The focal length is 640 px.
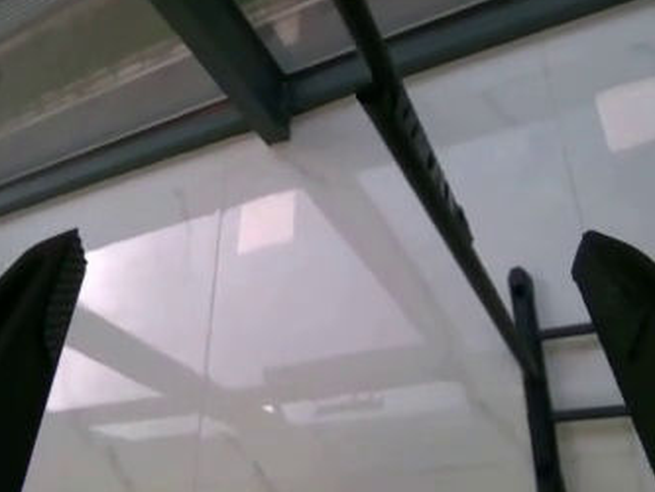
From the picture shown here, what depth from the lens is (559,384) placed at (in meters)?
1.007

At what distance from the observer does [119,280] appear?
1.519m

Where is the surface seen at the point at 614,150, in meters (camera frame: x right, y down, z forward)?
(0.485, -0.162, 1.148)

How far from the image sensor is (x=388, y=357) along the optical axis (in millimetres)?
1149

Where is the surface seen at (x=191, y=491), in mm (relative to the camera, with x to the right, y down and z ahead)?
(-258, 462, 1171)

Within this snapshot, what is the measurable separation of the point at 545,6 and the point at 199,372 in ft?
3.326

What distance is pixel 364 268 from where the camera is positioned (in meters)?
1.262

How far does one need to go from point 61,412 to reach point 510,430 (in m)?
0.965

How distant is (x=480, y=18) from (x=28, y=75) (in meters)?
1.049

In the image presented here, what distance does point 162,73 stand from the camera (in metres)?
1.532

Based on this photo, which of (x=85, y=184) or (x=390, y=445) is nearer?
(x=390, y=445)

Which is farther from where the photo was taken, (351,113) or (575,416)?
(351,113)

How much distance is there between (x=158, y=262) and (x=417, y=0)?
0.823 m

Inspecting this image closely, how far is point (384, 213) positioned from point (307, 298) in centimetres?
22.8

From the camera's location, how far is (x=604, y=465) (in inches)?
36.82

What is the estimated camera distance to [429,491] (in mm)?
1009

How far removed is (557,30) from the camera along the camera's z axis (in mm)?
1305

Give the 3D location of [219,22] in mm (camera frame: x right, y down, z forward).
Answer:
(-227, -457, 1313)

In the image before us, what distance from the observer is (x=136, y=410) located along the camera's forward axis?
4.307ft

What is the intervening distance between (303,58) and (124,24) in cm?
41.8
